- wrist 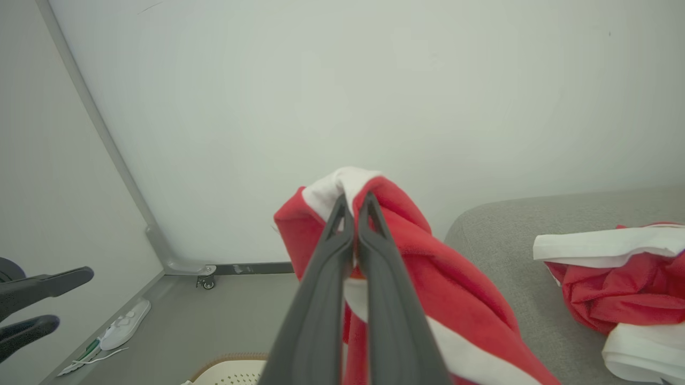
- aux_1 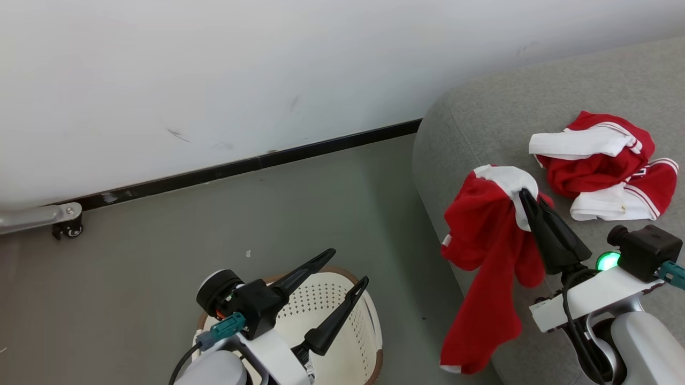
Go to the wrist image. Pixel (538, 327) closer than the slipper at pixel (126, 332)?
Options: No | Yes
Yes
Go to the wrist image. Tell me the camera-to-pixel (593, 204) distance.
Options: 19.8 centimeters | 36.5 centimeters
36.5 centimeters
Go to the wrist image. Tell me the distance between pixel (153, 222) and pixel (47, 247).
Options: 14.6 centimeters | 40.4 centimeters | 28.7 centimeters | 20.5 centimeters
28.7 centimeters
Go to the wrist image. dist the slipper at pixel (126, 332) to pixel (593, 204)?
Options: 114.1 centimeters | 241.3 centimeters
114.1 centimeters
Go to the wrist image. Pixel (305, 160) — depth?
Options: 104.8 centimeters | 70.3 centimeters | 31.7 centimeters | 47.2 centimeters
70.3 centimeters
